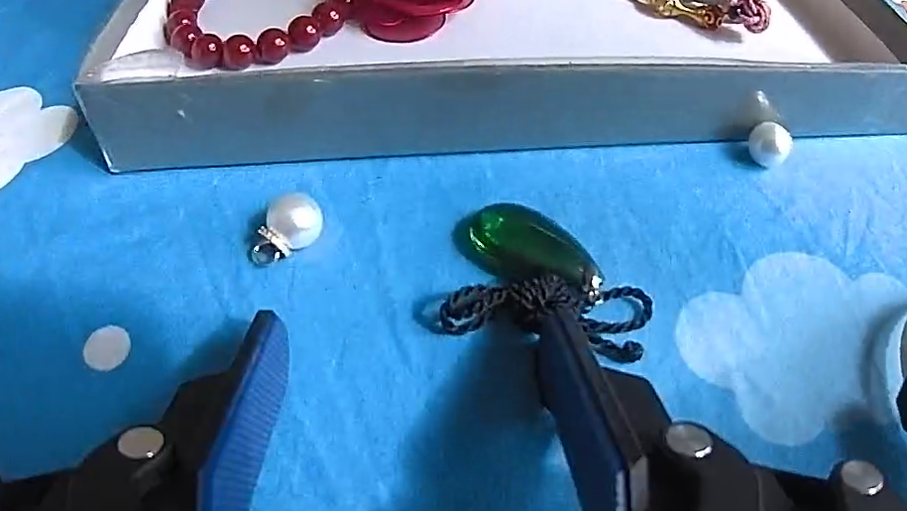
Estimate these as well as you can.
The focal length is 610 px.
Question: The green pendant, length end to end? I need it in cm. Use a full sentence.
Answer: The longest visible dimension of the green pendant is 3.0 cm.

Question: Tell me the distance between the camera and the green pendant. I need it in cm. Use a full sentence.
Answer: The green pendant has a depth from the camera of 14.3 cm.

